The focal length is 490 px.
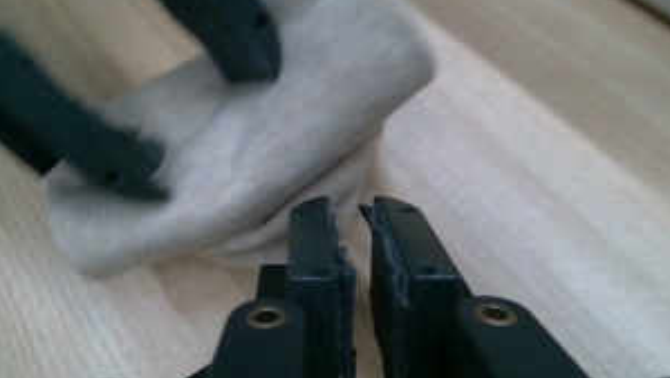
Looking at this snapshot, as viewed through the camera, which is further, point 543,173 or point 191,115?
point 543,173

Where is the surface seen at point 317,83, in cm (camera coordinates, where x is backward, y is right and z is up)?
(-9.7, -0.4, 2.1)

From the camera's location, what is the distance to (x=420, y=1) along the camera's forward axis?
15.6 centimetres

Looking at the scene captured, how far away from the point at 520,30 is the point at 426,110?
4.0 cm

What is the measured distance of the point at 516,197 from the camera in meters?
0.126

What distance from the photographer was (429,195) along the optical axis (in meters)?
0.127

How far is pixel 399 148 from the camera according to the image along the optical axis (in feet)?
0.438

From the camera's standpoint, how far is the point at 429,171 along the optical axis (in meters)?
0.130

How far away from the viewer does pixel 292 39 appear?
0.304 ft

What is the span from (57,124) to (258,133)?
37 millimetres

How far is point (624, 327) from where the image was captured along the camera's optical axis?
0.111 metres

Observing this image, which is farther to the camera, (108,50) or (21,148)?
(108,50)

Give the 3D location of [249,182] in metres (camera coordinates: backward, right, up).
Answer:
(-0.089, -0.016, 0.001)

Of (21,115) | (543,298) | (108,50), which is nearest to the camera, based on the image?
(21,115)

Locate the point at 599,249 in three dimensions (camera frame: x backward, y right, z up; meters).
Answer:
(-0.119, 0.063, -0.015)

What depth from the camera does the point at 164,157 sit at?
0.316 ft

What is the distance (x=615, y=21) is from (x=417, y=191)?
8.1 cm

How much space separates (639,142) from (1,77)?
14.5 centimetres

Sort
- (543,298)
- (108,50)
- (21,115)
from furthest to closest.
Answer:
(108,50) > (543,298) > (21,115)

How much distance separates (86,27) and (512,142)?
0.139 meters

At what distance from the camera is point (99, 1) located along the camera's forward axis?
164mm

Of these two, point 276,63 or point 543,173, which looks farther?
point 543,173
